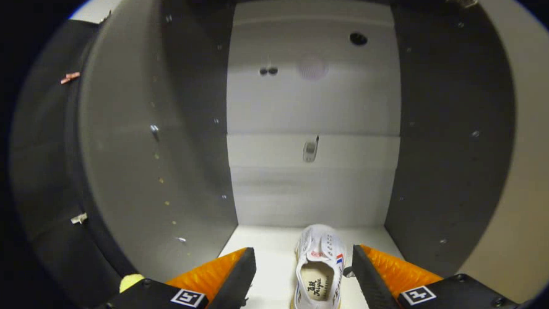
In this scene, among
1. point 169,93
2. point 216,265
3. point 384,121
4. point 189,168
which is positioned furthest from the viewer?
point 384,121

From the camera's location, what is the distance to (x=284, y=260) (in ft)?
1.007

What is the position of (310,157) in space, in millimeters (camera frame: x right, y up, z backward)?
(67, -6, -379)

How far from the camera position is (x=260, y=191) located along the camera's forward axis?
1.361 ft

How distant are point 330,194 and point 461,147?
10.73 inches

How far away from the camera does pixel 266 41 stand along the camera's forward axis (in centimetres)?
34.7

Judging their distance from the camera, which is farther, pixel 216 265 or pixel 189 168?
pixel 189 168

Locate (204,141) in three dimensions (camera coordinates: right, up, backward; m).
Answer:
(-0.114, 0.025, -0.316)

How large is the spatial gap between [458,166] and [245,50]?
1.380 feet

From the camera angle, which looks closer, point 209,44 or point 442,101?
point 442,101

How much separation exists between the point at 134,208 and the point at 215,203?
18.9cm

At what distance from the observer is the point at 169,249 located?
204 mm

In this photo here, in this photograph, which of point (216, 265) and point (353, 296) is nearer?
point (216, 265)

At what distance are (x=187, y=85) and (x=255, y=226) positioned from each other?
0.350 metres

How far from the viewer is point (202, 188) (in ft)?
1.003

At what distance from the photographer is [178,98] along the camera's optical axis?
9.41 inches

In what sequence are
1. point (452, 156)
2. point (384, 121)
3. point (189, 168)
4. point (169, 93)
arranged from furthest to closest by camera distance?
point (384, 121) → point (189, 168) → point (169, 93) → point (452, 156)

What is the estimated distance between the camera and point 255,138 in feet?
1.285

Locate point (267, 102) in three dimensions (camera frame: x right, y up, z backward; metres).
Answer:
(-0.016, 0.112, -0.372)

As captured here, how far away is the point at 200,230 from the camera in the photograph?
28.5cm

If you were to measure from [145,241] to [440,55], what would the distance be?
0.441m

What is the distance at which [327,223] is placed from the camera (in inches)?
15.92

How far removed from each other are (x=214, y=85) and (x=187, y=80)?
0.081m
